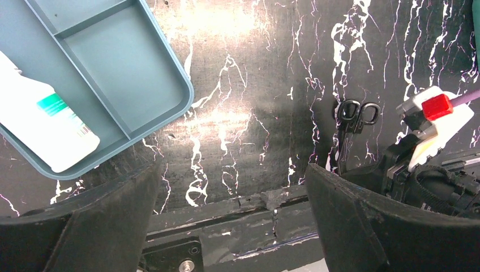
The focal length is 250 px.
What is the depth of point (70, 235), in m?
0.069
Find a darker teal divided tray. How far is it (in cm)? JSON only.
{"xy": [87, 45], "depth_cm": 22.2}
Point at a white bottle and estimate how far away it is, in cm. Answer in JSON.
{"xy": [37, 116], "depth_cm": 18.8}
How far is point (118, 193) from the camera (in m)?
0.097
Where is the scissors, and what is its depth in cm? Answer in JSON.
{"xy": [352, 110], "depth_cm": 34.8}
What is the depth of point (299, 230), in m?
0.381
